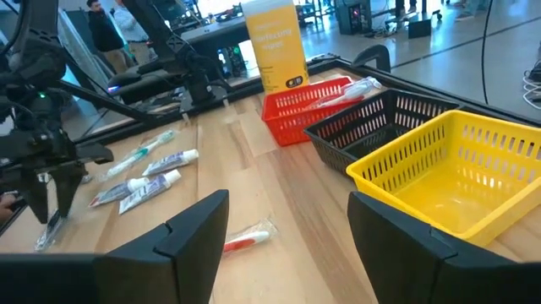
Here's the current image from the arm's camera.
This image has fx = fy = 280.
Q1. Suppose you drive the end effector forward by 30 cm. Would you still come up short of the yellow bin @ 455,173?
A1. No.

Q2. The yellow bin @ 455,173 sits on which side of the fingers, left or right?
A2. Right.

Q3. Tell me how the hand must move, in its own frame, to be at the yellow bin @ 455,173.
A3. Right 18.9 cm, down 6.7 cm, forward 17.1 cm.

